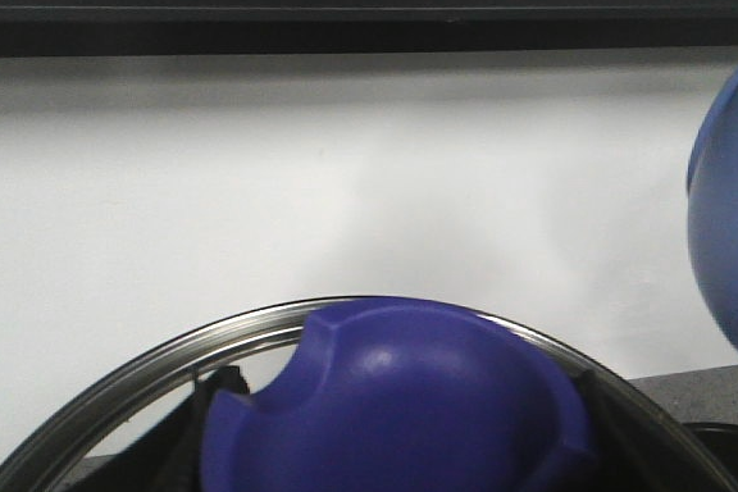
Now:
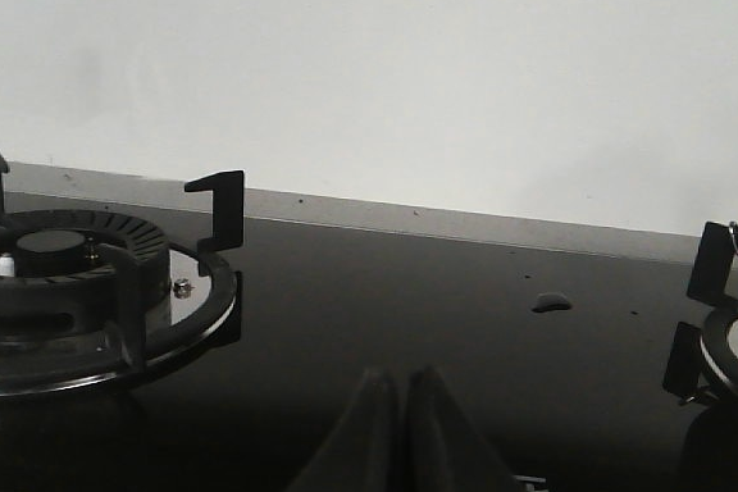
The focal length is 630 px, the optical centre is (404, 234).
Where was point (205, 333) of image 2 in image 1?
out of view
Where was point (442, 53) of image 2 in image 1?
[213, 290]
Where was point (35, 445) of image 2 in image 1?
out of view
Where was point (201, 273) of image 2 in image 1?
out of view
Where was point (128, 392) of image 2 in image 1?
out of view
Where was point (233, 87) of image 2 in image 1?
out of view
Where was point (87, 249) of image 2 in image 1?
out of view
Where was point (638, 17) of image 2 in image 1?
[436, 217]
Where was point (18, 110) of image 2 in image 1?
out of view
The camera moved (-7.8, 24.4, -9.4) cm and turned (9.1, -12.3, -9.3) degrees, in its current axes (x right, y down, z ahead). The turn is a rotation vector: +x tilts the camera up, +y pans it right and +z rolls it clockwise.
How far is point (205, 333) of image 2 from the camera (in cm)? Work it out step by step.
Same point in image 1: out of view, so can't triangulate
Depth ≈ 31.9 cm
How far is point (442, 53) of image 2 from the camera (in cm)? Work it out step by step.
Same point in image 1: (213, 290)
Lens distortion: small
Corrected for the turn = (213, 290) rotated by (-9.1, 12.3, 9.3) degrees = (336, 368)
Parallax in y = 368 − 53 = 315 px
Pixels from centre = 368 − 234 = 134 px
Depth = (focal length × move down − pixels from centre × move ahead) ÷ parallax = (630 × 24.4 − 134 × (-9.4)) ÷ 315 = (15372 − (-1259.6)) ÷ 315 = 16631.6 ÷ 315 = 52.8 cm
